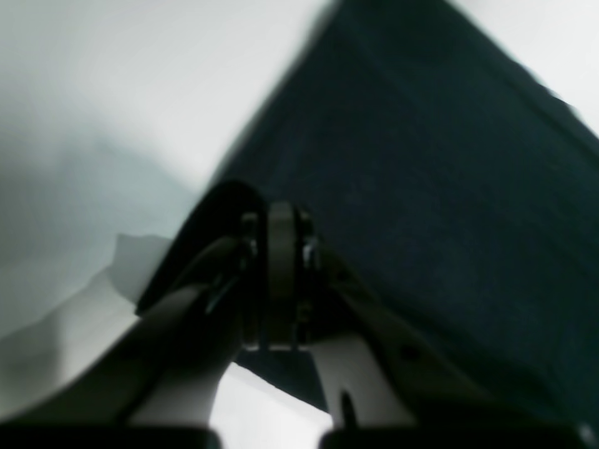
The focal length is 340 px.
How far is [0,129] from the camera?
139mm

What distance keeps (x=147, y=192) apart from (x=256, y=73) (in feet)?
0.33

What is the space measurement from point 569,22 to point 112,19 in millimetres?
470

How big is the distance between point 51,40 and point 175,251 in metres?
0.12

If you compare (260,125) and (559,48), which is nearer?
(260,125)

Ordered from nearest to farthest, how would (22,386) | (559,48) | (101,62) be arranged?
1. (22,386)
2. (101,62)
3. (559,48)

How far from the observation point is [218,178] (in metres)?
0.17

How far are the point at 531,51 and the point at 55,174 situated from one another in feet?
1.34

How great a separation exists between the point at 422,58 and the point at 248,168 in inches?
6.63

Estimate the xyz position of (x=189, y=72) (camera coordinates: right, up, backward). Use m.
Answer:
(-0.061, 0.085, -0.185)

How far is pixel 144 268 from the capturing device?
0.15 metres

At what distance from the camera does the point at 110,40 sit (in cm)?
17.3

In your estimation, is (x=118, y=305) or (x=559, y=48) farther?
(x=559, y=48)

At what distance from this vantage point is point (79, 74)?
160 millimetres

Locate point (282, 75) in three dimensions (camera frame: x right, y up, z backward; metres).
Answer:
(-0.011, 0.093, -0.211)

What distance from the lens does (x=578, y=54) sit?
0.38 metres

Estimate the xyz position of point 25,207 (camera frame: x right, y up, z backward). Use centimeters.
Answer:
(-11.6, 0.7, -13.4)

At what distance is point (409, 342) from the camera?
6.5 cm

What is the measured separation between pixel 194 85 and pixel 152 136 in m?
0.04

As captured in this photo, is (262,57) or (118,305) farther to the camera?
(262,57)

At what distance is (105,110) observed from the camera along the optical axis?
0.16 meters

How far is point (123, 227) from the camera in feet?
0.48

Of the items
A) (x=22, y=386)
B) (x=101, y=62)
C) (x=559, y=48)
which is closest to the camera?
(x=22, y=386)
